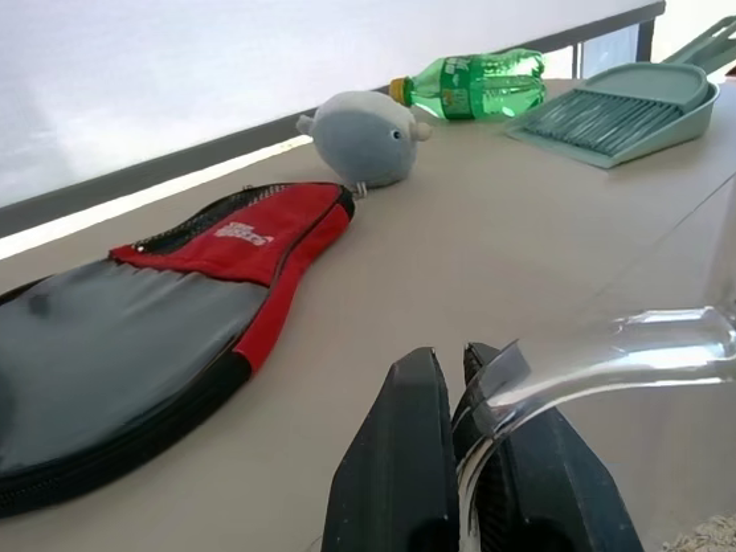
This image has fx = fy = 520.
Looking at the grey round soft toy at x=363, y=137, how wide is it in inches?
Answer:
approx. 3.3 inches
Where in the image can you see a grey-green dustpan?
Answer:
x=621, y=107
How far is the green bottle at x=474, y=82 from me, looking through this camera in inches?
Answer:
approx. 20.8 inches
